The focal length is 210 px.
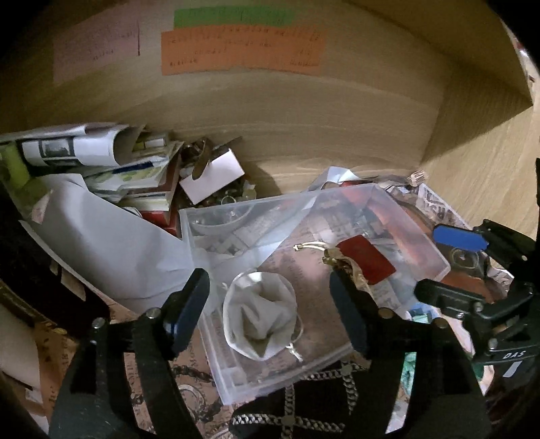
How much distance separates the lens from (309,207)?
29.3cm

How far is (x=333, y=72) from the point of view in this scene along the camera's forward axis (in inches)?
9.16

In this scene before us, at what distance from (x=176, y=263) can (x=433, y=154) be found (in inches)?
21.10

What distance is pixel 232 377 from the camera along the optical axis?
0.471 feet

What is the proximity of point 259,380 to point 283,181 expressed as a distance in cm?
29.5

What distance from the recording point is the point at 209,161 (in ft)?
0.719

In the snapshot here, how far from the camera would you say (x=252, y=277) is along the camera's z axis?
190mm

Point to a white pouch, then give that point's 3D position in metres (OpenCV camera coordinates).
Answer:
[260, 317], at (-0.007, 0.071, 0.135)

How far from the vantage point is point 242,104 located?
0.800 ft

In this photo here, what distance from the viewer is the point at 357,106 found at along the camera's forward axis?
0.913 ft

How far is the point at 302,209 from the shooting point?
28.9 cm

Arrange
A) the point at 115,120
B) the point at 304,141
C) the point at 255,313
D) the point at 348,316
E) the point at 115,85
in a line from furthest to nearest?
1. the point at 304,141
2. the point at 115,120
3. the point at 115,85
4. the point at 255,313
5. the point at 348,316

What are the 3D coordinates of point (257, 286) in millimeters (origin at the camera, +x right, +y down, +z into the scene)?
(-11, 62, 182)

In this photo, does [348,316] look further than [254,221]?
No

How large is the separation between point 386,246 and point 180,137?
0.339 meters

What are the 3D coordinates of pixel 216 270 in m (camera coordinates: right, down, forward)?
(-0.060, 0.059, 0.225)

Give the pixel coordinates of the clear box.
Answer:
(398, 216)

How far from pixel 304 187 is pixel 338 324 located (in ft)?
0.805

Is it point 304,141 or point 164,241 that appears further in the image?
point 304,141
